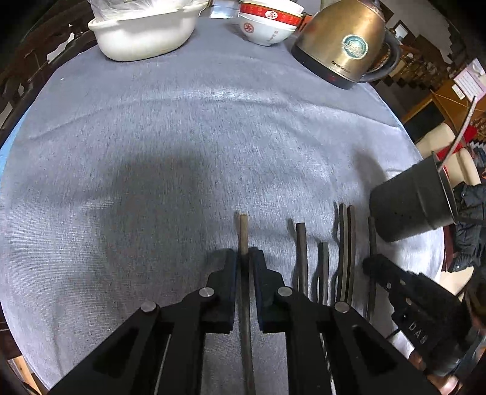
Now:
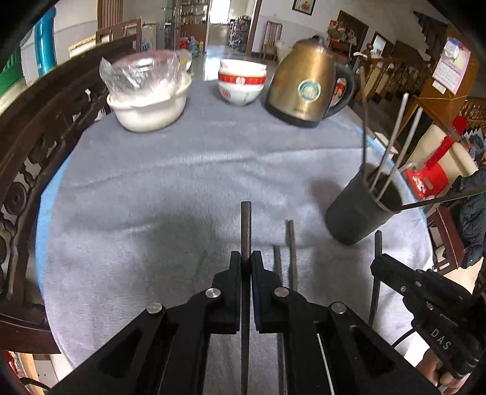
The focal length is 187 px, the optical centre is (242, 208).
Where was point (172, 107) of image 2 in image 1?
[175, 29]
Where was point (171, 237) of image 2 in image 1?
[155, 216]
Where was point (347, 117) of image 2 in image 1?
[373, 89]
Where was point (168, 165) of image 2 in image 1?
[159, 98]
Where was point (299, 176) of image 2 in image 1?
[341, 142]
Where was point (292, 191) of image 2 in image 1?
[335, 159]
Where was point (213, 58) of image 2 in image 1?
[221, 11]
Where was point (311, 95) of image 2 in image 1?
[356, 52]
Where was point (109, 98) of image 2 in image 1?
[91, 22]
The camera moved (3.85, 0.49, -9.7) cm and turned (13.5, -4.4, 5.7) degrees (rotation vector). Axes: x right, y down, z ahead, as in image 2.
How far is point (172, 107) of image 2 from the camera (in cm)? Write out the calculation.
Match in image 1: (175, 29)
Lens distortion: too large to triangulate
Depth ≈ 30.5 cm
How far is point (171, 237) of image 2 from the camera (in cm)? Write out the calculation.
Match in image 1: (155, 216)
Lens distortion: too large to triangulate
Depth ≈ 22.0 cm
